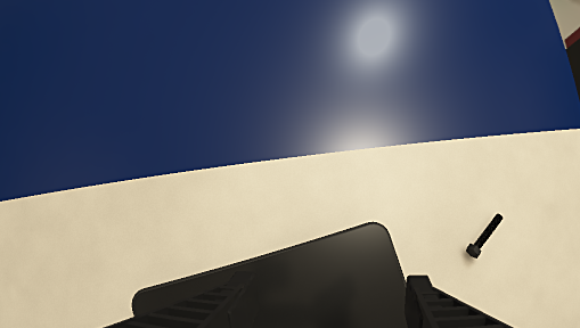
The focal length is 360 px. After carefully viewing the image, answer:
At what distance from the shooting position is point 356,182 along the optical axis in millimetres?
222

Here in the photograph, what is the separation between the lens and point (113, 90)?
234 millimetres

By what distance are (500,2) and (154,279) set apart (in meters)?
0.374

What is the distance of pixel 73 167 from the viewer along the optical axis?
0.216 meters

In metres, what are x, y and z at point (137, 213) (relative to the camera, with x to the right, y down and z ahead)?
(-0.096, 0.029, 0.209)

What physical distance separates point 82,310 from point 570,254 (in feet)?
1.156

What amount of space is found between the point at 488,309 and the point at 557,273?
0.072 m

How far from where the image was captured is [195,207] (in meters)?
0.212

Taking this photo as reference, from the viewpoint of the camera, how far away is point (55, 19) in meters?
0.251

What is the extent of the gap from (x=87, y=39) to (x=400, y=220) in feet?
0.887

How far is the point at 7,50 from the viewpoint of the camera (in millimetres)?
241

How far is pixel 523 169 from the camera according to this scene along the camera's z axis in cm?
23.2

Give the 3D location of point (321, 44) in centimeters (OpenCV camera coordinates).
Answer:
(2.1, -8.7, 25.2)

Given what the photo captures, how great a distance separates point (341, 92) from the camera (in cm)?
24.1
